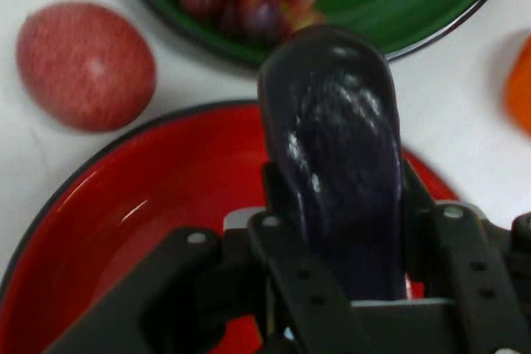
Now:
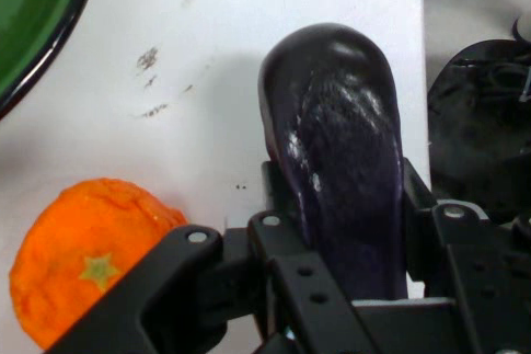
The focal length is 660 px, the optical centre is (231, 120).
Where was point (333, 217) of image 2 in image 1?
moved
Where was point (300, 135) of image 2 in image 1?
moved
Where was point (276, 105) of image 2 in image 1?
moved
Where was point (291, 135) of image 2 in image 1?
moved
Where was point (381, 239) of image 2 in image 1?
moved
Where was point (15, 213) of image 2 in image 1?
[486, 57]
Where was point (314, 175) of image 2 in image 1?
moved
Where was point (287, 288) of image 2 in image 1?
on the gripper
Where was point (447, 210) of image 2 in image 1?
on the gripper
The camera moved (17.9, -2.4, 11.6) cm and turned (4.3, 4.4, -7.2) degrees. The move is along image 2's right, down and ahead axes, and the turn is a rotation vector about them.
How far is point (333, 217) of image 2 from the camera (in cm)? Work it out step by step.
Same point in image 1: it moved, so can't triangulate
Depth ~ 17.3 cm
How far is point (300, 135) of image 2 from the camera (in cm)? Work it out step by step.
Same point in image 1: it moved, so can't triangulate
Depth ~ 17.8 cm
